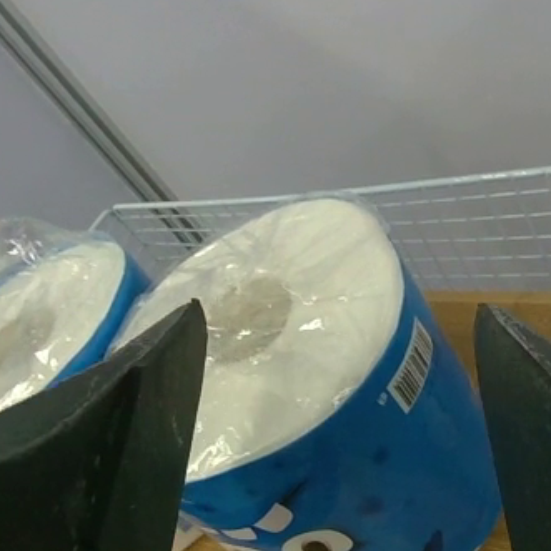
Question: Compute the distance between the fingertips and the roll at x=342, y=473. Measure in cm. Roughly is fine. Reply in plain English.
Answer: Straight-line range from the fingertips to the roll at x=342, y=473: 5 cm.

